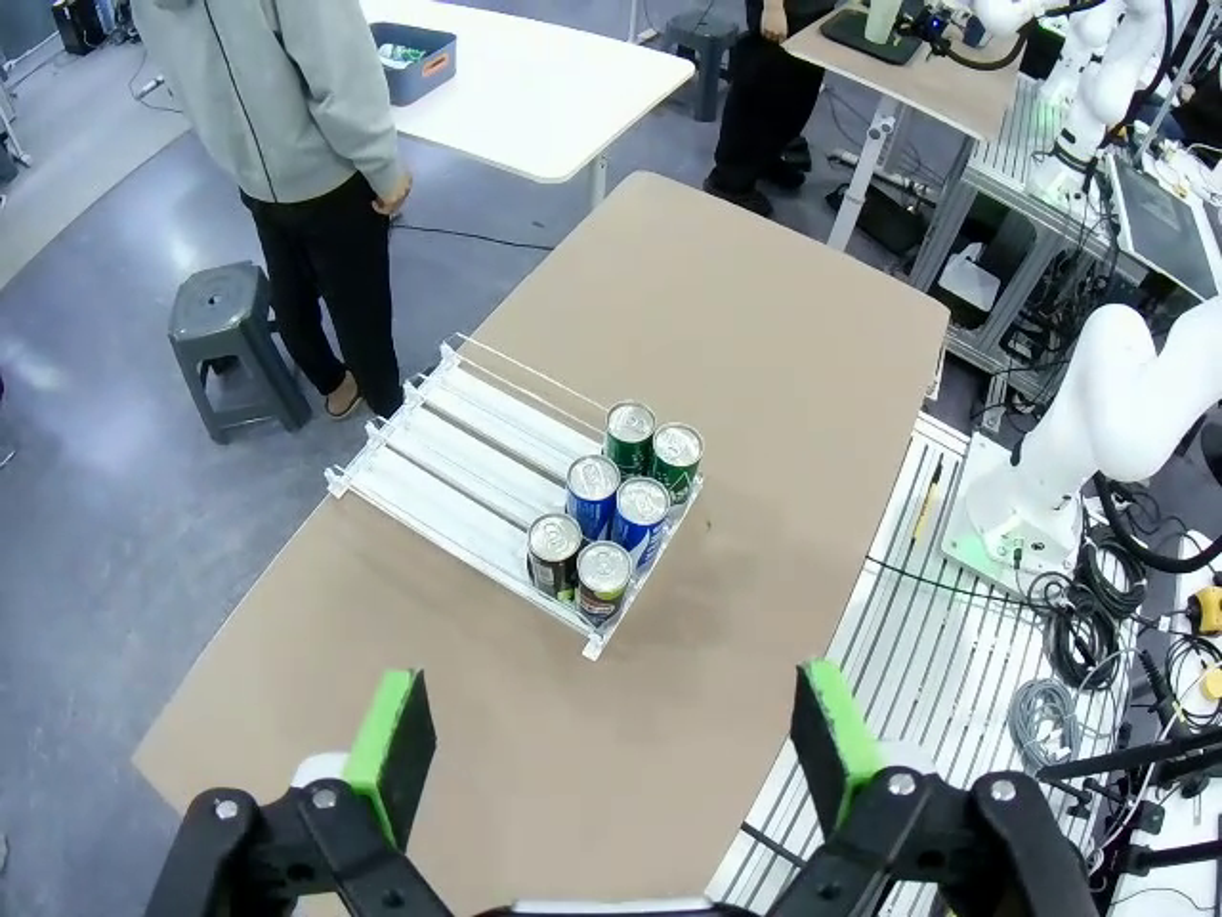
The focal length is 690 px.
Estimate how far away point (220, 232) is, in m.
2.267
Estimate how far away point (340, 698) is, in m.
0.664
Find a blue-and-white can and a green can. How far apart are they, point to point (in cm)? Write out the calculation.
Blue-and-white can: at (642, 501), depth ~ 65.0 cm
Green can: at (676, 444), depth ~ 68.5 cm
Difference across the image ~ 6.6 cm
Depth difference = 68.5 - 65.0 = 3.5 cm
Distance = sqrt(difference across the image**2 + depth difference**2) = sqrt(6.6**2 + 3.5**2) = 7.5 cm
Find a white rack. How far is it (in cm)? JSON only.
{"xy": [468, 463], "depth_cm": 81.4}
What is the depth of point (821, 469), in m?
0.851
